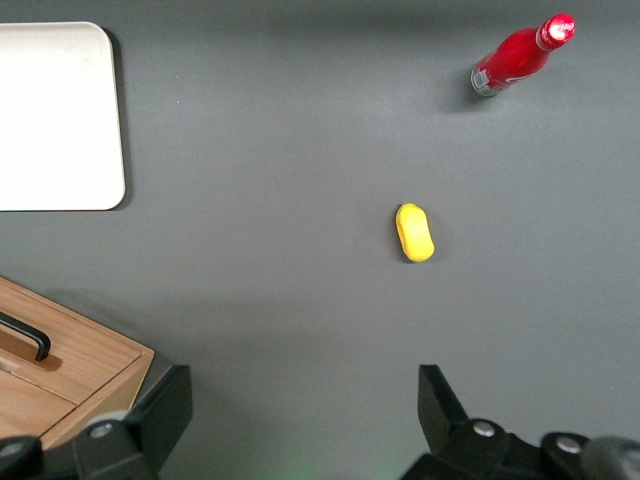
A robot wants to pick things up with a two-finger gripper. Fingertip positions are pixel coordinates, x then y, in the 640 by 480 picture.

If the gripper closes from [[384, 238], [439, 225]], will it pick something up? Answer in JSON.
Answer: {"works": true}

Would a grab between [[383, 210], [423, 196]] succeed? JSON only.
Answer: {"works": false, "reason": "slips"}

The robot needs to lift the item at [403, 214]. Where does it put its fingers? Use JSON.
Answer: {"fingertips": [[392, 238], [432, 225]]}

